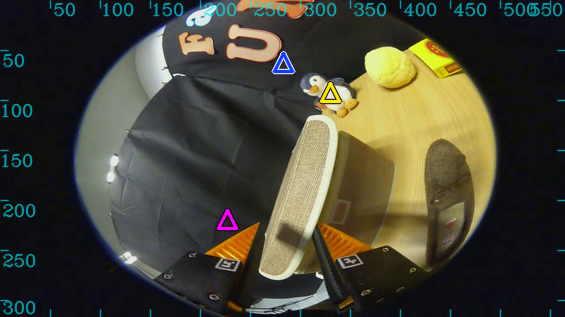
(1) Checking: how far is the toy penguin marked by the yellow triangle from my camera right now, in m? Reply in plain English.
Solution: I'd estimate 0.45 m.
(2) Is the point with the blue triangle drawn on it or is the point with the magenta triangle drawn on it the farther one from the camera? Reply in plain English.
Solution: That would be the point with the magenta triangle drawn on it.
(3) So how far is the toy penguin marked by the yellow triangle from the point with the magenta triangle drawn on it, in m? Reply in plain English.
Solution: I'd say 0.90 m.
